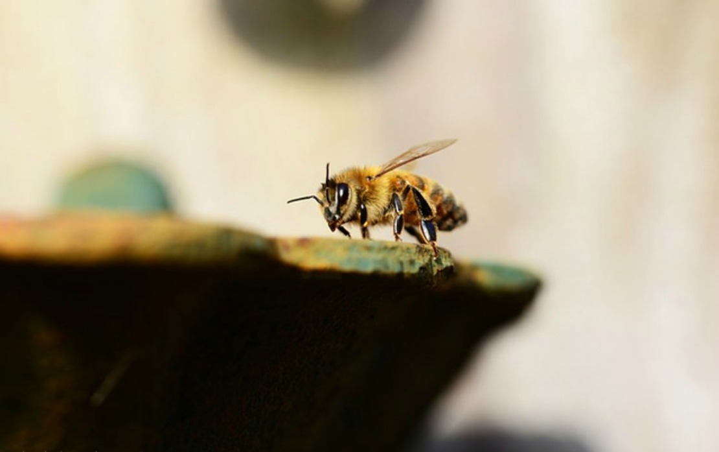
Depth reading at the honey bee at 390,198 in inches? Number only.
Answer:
5.7
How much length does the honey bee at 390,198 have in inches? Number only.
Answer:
0.6
